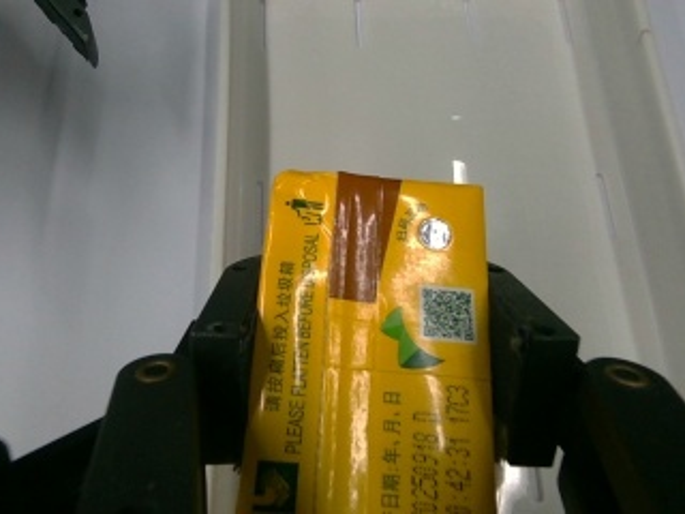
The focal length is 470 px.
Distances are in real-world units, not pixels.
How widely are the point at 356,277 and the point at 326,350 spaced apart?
14 millimetres

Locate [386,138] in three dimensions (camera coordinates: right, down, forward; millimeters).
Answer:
(23, -64, 253)

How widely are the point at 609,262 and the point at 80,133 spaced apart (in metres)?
0.28

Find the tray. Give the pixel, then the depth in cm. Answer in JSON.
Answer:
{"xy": [461, 86], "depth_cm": 26.5}

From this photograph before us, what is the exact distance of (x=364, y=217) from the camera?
0.294 feet

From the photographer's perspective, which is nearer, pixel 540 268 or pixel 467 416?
pixel 467 416

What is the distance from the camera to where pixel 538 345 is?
72 mm

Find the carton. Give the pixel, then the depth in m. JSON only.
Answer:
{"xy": [373, 354], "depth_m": 0.081}

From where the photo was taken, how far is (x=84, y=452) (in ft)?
0.20

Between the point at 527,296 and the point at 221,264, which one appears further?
the point at 221,264

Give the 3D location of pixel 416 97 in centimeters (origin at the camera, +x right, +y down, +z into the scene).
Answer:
(4.1, -8.9, 26.2)

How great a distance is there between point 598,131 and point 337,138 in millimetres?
141

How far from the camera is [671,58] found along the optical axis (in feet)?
0.91

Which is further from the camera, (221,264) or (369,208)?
(221,264)

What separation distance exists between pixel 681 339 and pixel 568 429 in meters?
0.17

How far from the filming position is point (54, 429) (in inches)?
7.79

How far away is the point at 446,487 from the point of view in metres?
0.07

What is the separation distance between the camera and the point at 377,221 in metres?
0.09

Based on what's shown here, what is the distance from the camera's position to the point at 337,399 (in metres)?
0.08
